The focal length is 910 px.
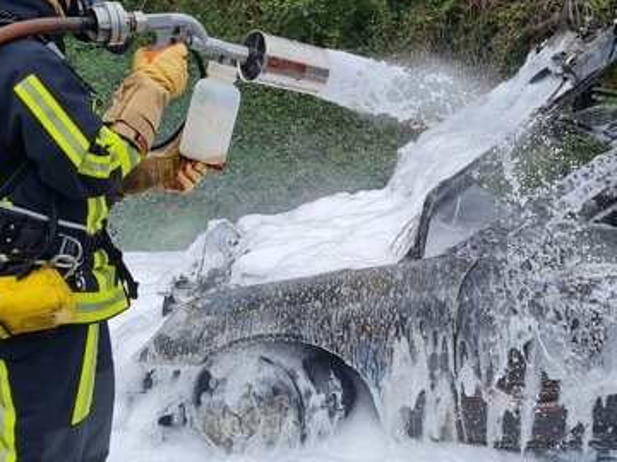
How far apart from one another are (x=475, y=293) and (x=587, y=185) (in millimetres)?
577

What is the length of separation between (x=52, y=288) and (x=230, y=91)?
841 mm

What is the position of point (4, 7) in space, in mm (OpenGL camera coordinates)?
(-842, 621, -2552)

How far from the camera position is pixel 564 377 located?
10.5 ft

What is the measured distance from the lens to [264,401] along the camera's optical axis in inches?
132

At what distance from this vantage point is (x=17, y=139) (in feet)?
8.09

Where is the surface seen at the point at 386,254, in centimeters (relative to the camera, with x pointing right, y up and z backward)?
(30, -9, -348)

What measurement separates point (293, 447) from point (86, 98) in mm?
1568

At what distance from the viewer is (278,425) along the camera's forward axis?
11.0ft

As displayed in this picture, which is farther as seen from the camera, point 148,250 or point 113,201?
point 148,250

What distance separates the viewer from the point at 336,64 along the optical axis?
11.4 feet

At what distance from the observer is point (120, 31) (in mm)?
2549

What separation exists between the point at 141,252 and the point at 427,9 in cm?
370

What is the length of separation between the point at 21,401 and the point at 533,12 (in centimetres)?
665

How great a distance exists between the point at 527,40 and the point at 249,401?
591 cm

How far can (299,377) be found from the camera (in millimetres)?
3347

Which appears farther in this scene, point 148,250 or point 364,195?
point 148,250

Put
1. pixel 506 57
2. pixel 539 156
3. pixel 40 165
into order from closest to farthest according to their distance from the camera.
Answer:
pixel 40 165
pixel 539 156
pixel 506 57

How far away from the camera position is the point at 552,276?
320 cm

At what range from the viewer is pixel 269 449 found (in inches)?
133

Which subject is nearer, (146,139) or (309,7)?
(146,139)

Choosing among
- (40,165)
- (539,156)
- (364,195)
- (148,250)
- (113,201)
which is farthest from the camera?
(148,250)

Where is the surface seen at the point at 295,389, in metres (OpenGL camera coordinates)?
(-0.05, -0.58, -3.34)
